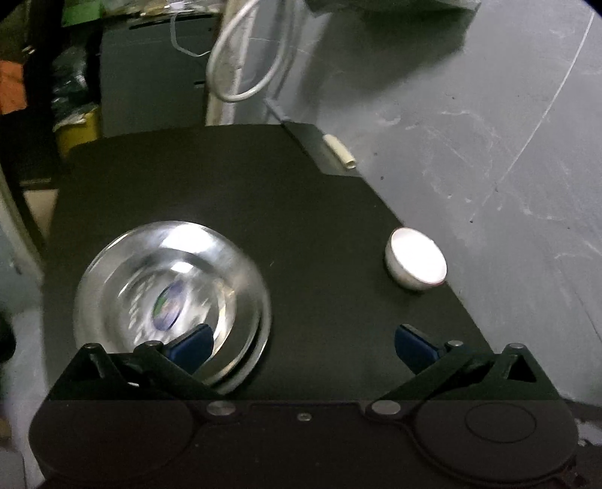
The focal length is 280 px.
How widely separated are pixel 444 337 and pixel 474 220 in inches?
6.01

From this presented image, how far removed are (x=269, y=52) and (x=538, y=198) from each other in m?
0.660

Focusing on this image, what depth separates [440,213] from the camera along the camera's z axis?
357 mm

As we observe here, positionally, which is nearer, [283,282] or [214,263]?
[214,263]

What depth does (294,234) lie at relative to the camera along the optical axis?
1.089 feet

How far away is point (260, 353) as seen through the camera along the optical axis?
0.659 ft

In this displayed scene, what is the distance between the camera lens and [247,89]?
0.640 metres

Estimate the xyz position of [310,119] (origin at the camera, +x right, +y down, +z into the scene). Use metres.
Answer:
(0.015, -0.294, 0.552)

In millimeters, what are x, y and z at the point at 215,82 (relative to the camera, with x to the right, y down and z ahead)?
(-186, -368, 488)

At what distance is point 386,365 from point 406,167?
28.3 centimetres

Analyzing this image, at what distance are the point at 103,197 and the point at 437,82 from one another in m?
0.461

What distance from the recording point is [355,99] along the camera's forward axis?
17.02 inches

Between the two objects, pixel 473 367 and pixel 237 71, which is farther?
pixel 237 71

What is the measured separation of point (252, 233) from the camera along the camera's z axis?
0.314m

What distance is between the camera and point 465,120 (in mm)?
282

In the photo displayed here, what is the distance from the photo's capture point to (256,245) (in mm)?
306

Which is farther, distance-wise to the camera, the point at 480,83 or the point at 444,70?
the point at 444,70
